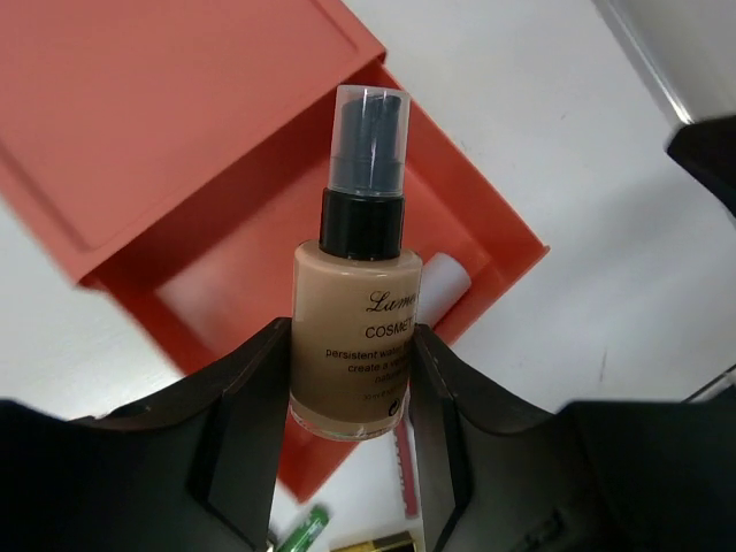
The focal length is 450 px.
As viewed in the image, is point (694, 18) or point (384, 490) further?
point (694, 18)

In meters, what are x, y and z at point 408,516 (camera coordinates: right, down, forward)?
(0.036, 0.211, 0.400)

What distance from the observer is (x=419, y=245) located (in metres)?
0.291

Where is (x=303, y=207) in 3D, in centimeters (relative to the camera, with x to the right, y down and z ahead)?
(-4.1, -4.5, 28.3)

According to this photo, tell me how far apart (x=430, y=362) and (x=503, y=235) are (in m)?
0.182

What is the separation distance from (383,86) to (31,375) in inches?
14.71

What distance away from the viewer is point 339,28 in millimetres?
226

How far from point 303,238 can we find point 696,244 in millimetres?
449

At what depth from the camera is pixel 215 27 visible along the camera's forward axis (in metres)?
0.218

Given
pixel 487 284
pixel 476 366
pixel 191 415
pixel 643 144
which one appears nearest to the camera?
pixel 191 415

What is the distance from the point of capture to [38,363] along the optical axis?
38.2 centimetres

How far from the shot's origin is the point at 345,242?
0.395 ft

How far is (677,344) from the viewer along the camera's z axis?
465 millimetres

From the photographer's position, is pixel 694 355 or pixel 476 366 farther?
pixel 694 355

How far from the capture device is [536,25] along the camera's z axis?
50.4cm

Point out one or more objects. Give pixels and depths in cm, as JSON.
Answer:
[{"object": "bottle", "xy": [358, 277], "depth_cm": 11.6}]

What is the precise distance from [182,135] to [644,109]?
51.4 cm

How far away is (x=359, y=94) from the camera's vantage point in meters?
0.112
